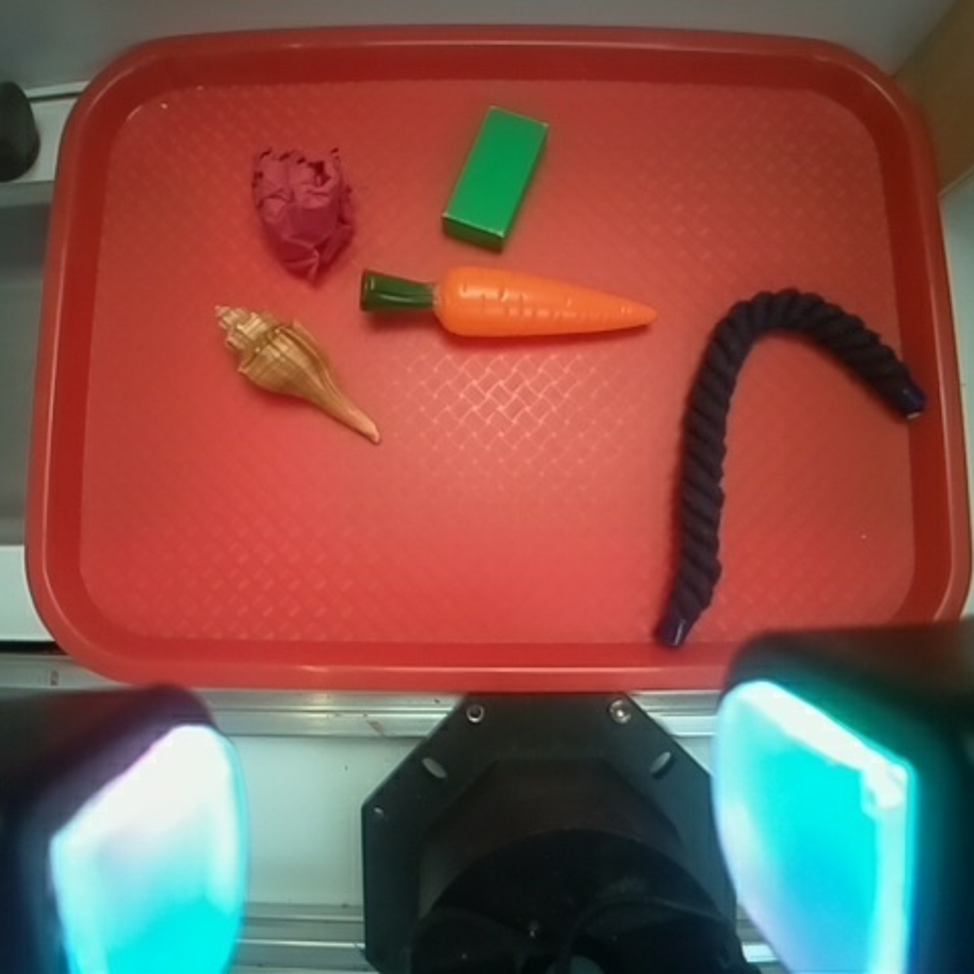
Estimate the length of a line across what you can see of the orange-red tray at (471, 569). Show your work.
Real size ≈ 40.6 cm
Opposite edges: (39, 359), (954, 359)
Size in pixels = 954 − 39 = 915 px
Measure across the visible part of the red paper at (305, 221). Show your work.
Real size ≈ 5.2 cm
Opposite edges: (295, 151), (314, 282)
Size in pixels = √((314 − 295)² + (282 − 151)²) = 132 px
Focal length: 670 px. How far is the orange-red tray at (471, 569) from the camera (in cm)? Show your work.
Distance from the camera = focal length × real size ÷ size in pixels = 670 × 40.6 ÷ 915 = 29.7 cm
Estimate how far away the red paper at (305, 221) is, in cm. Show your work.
Distance from the camera = focal length × real size ÷ size in pixels = 670 × 5.2 ÷ 132 = 26.4 cm
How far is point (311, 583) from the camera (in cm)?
28.5
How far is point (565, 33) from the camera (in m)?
0.299
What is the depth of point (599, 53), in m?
0.302
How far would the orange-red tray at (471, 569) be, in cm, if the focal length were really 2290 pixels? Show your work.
Distance from the camera = focal length × real size ÷ size in pixels = 2290 × 40.6 ÷ 915 = 101.6 cm
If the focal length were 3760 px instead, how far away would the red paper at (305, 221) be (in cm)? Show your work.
Distance from the camera = focal length × real size ÷ size in pixels = 3760 × 5.2 ÷ 132 = 148.1 cm
